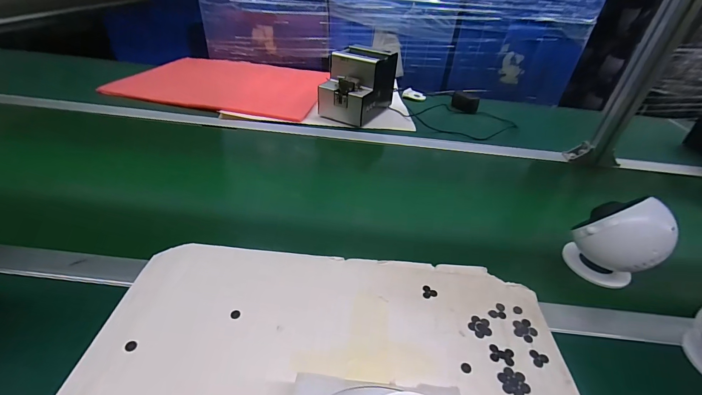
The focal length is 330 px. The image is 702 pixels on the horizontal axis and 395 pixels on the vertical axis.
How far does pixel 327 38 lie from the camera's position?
3.565 ft

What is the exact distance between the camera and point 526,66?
3.616ft

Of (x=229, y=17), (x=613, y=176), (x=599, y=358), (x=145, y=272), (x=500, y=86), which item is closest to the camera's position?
(x=145, y=272)

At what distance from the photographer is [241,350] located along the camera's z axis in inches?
13.55

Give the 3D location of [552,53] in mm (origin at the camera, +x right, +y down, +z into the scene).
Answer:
(646, -461, 1059)

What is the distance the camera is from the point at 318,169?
1304 mm

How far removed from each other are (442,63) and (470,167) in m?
0.365

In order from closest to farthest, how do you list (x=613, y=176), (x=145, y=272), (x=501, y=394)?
1. (x=501, y=394)
2. (x=145, y=272)
3. (x=613, y=176)

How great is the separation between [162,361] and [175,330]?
33mm

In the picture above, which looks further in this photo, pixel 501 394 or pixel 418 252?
pixel 418 252

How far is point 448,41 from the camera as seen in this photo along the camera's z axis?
3.489 ft

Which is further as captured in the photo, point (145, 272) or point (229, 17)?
point (229, 17)

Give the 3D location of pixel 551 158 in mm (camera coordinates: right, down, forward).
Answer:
(479, -93, 789)

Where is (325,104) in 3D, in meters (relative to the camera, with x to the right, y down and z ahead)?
(-0.063, -0.231, 0.817)

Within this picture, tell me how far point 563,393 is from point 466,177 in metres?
0.883

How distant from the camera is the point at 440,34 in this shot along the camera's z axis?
3.453 ft

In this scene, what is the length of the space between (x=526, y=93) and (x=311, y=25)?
772 millimetres

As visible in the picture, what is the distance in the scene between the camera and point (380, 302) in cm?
40.0

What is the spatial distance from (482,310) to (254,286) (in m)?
0.280

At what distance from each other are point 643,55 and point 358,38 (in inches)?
29.44

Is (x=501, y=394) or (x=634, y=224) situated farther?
(x=634, y=224)

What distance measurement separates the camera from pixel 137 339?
1.115ft

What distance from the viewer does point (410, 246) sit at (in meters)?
1.264
